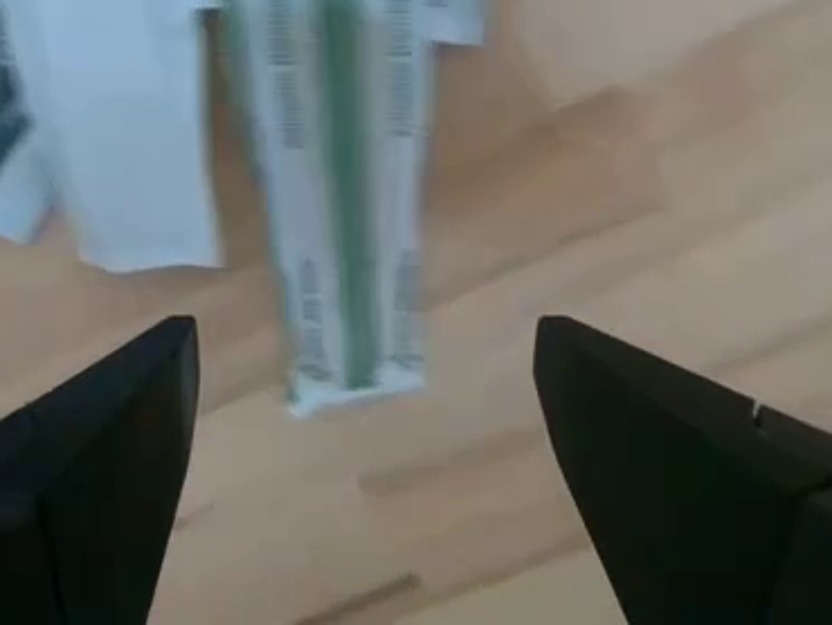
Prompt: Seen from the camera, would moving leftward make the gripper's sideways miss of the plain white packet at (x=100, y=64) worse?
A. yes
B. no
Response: B

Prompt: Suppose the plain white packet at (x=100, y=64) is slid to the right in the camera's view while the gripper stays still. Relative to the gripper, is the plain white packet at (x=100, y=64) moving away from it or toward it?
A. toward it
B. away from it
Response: A

